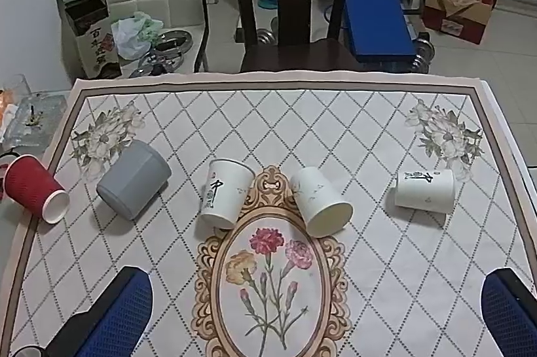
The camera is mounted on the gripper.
From one end to the other, the white mug near <324, 209> is roughly 4 in.
Seen from the camera, the white printed cup near <418, 188> lies at a depth of 23 in.
The white mug near <324, 209> sits 21 in from the camera.
